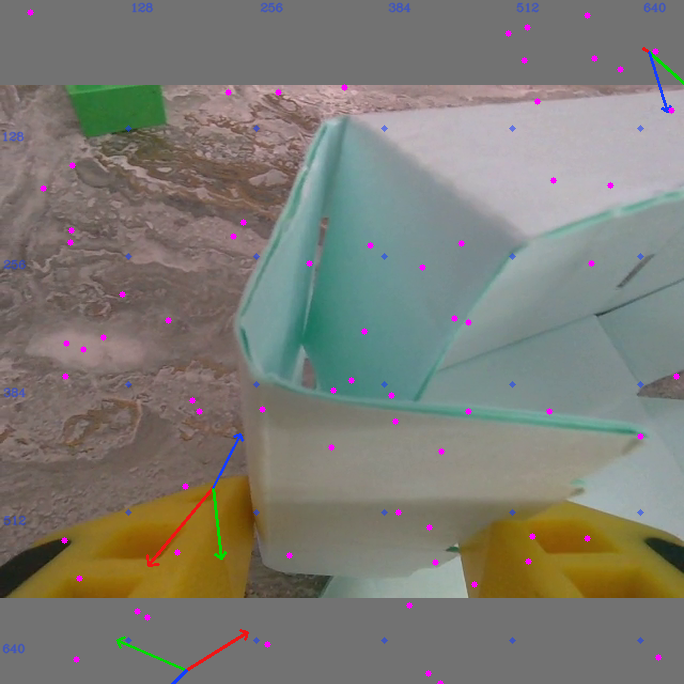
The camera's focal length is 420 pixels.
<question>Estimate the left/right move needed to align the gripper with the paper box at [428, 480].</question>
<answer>1 cm to the right</answer>
